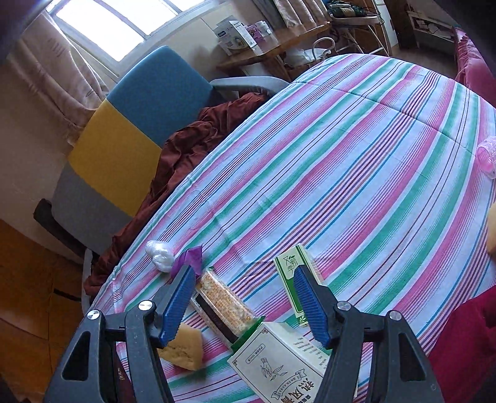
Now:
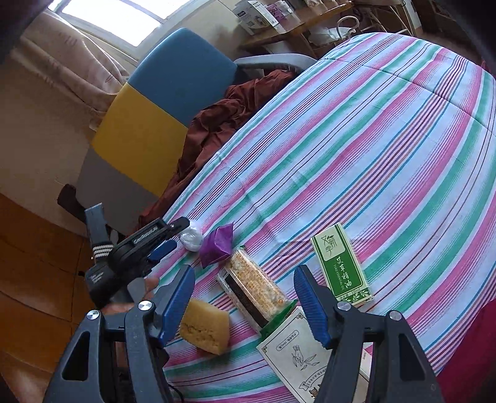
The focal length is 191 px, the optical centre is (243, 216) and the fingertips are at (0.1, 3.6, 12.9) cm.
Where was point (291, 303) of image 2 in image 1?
[258, 320]
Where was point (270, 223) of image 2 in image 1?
[236, 244]
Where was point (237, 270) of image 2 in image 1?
[207, 290]
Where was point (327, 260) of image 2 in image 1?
[289, 279]
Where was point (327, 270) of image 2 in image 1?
[289, 288]
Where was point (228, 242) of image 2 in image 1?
[197, 263]
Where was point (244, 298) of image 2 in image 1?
[214, 317]
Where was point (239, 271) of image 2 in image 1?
[208, 291]
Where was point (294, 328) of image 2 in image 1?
[260, 342]
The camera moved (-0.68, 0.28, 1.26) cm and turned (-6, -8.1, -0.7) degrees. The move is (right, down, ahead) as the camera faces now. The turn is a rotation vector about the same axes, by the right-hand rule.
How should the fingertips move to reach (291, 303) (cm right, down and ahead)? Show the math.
Match in image 1: (258, 320)
Lens distortion: too large to triangulate
Depth ~ 16.4 cm
Right of the camera ~ 4.5 cm
Down from the camera ~ 8.4 cm
Offset = (right, down, depth) - fingertips = (4.5, 8.4, 16.4) - (0.1, 3.6, 12.9) = (4.4, 4.8, 3.5) cm
Between the fingers? no
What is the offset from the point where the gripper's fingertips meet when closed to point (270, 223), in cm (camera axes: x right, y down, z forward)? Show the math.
Match in image 1: (236, 244)
Lens distortion: small
Corrected for the turn = (236, 244) rotated by (6, 8.1, 0.7) degrees = (263, 224)
Parallax in x = 263 - 270 = -7 px, too small to triangulate
Depth ~ 23.5 cm
Right of the camera = (x - centre x) * depth / focal length = (270 - 243) * 23.5 / 191 = 3.3 cm
Down from the camera = (y - centre y) * depth / focal length = (223 - 216) * 23.5 / 191 = 0.9 cm
Offset = (right, down, depth) - fingertips = (3.3, 0.9, 23.5) - (0.1, 3.6, 12.9) = (3.2, -2.7, 10.6) cm
Between the fingers? no
